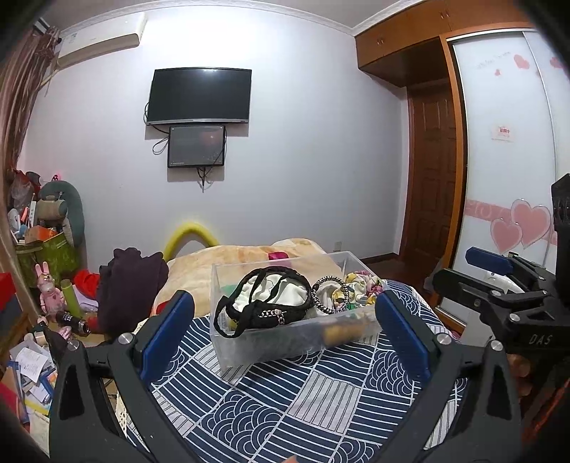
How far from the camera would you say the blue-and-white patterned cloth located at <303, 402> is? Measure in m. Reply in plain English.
That's 0.20 meters.
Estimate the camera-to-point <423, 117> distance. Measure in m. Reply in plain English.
The depth is 1.74 meters.
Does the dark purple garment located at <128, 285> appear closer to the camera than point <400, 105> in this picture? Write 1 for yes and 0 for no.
1
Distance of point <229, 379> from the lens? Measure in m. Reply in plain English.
I'd estimate 0.22 meters.
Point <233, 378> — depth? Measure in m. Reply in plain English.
About 0.23 meters.
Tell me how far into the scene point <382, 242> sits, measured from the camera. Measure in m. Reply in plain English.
Roughly 2.27 meters.
